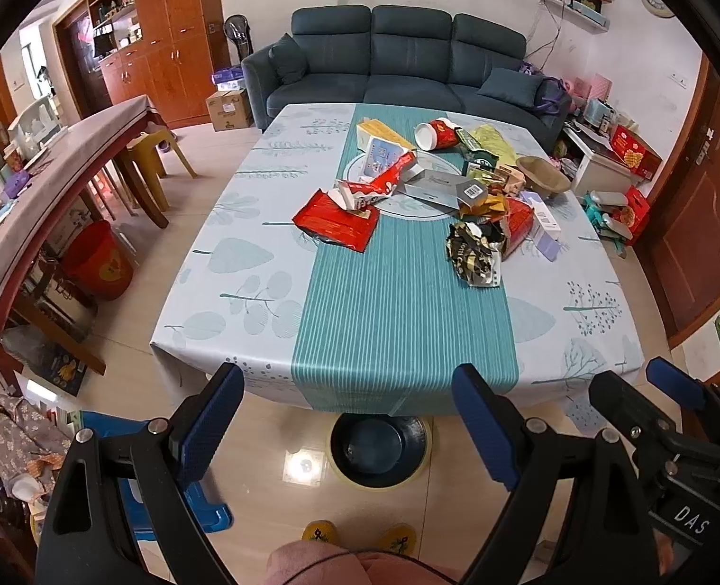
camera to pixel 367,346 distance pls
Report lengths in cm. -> 28 cm
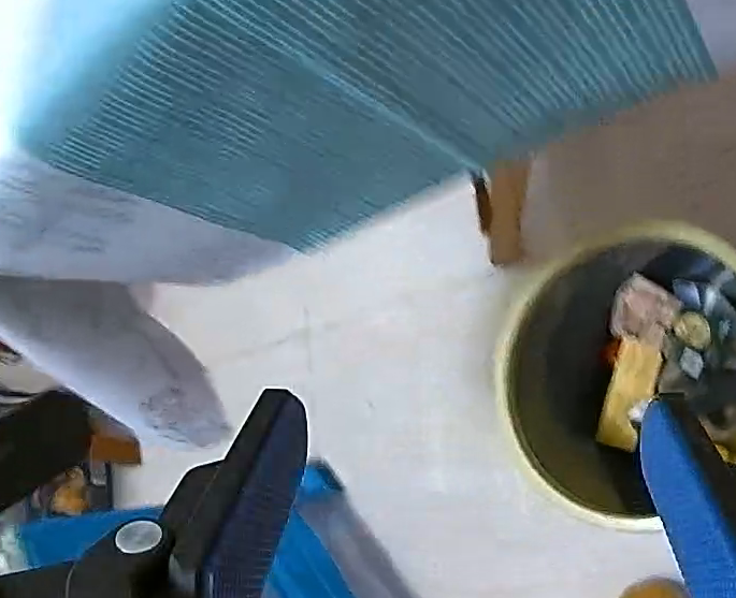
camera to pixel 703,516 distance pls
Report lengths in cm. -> 8 cm
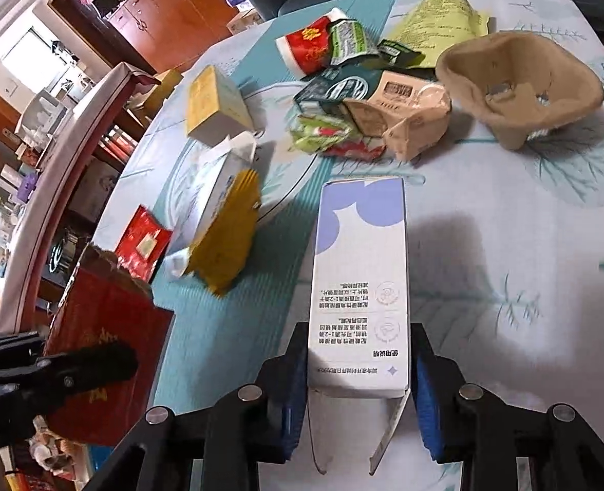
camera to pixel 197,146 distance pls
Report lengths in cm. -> 35 cm
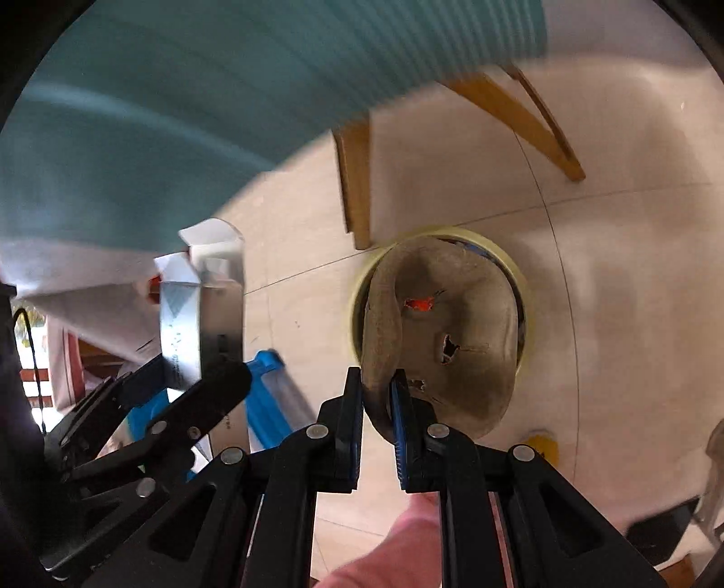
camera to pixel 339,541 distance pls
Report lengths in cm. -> 74 cm
